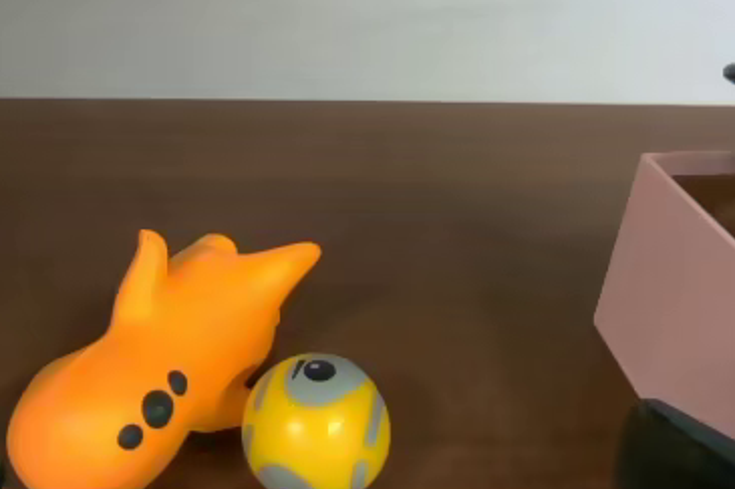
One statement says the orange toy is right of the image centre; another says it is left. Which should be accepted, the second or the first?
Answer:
the second
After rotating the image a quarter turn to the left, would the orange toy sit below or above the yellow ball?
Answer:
below
